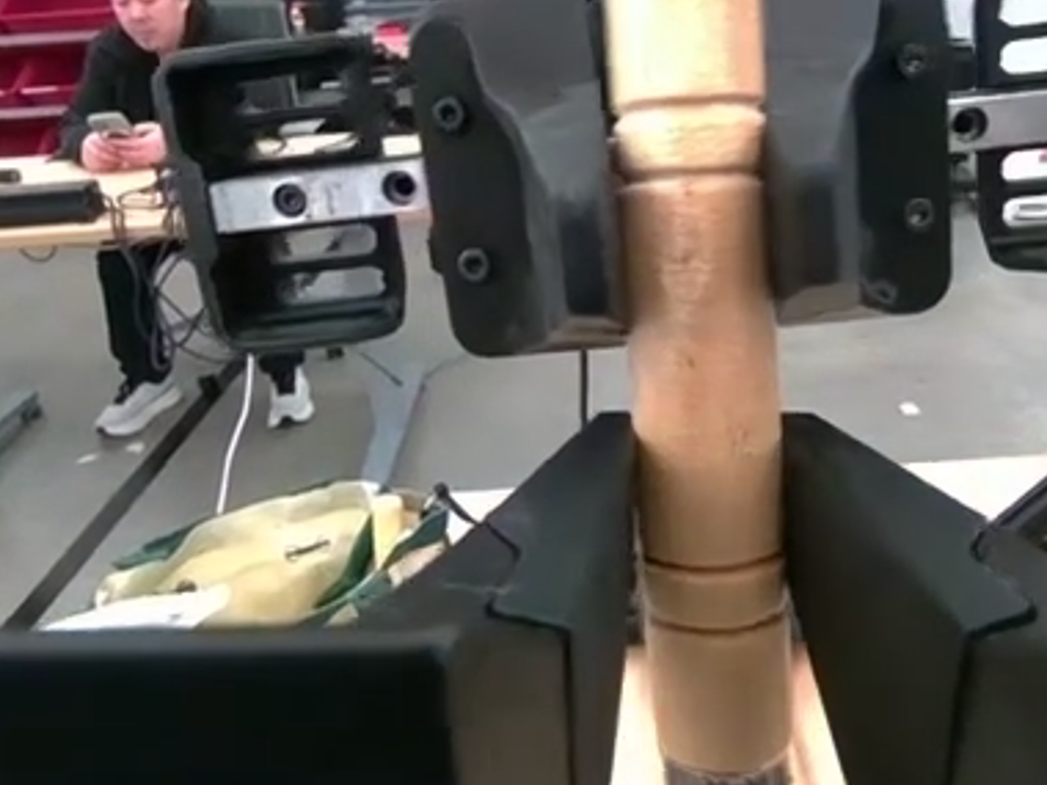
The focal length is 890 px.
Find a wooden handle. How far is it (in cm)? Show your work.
Position in the image: (703, 588)
Edge pixels: (633, 358), (776, 349)
Apparent span = √((776 - 633)² + (358 - 349)²) = 143 px
Actual span ≈ 1.5 cm
Distance from the camera = focal length × actual span / apparent span = 890 × 1.5 / 143 = 9.3 cm
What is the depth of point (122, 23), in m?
2.361
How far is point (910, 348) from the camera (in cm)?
281.8
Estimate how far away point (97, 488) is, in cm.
235.4
